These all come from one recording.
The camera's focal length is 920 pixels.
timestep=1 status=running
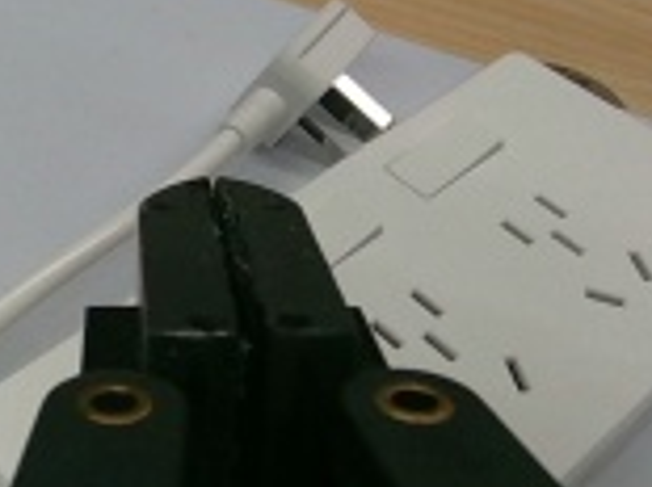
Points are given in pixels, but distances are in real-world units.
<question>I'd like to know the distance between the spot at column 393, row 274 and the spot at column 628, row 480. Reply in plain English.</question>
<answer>They're about 6.6 centimetres apart.</answer>
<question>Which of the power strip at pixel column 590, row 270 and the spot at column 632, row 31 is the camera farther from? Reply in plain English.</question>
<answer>I'd go with the spot at column 632, row 31.</answer>
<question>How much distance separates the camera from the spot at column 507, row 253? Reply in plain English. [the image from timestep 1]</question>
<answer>Close to 21.9 centimetres.</answer>
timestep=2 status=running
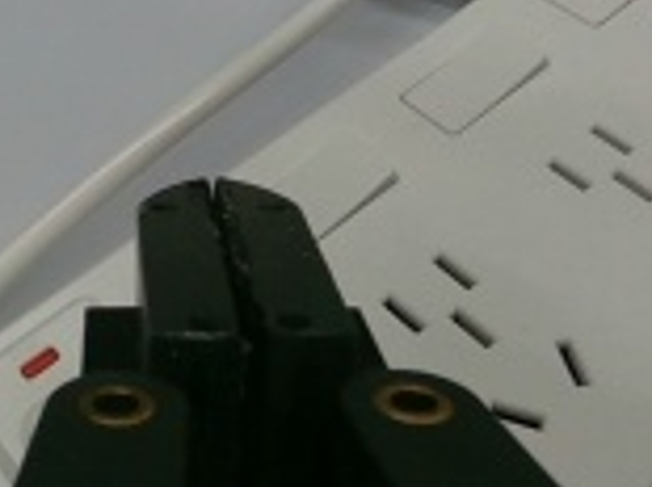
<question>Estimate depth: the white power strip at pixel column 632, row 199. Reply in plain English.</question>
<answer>I'd estimate 17.6 centimetres.</answer>
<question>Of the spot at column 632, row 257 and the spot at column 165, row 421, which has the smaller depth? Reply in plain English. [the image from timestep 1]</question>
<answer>The spot at column 165, row 421.</answer>
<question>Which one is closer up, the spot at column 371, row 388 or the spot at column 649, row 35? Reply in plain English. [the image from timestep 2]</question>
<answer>Should be the spot at column 371, row 388.</answer>
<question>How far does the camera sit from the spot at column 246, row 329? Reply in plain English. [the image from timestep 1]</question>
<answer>I'd estimate 8.0 centimetres.</answer>
